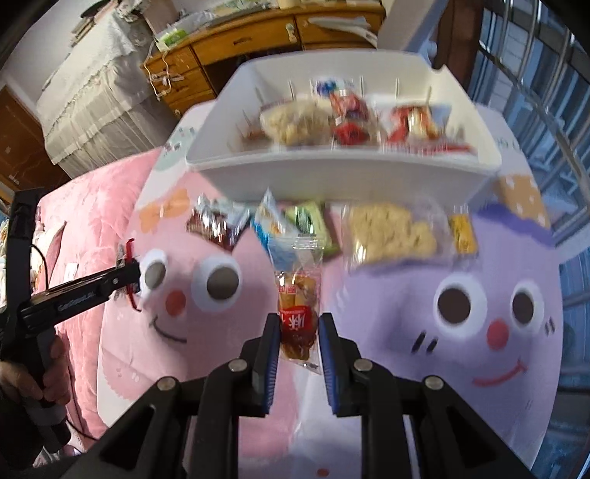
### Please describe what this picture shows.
A black gripper holds a clear packet with a red label above a pink and purple table, where other small packages lie in front of a white bin containing more packages.

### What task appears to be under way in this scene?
Packaged items appear to be being picked up from the table, likely to be sorted into the white bin.

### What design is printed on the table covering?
The table covering is printed with cartoon faces that have large round eyes.

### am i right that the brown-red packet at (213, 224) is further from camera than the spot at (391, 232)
yes

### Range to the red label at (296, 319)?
roughly 110 mm

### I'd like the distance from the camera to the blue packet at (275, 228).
roughly 227 mm

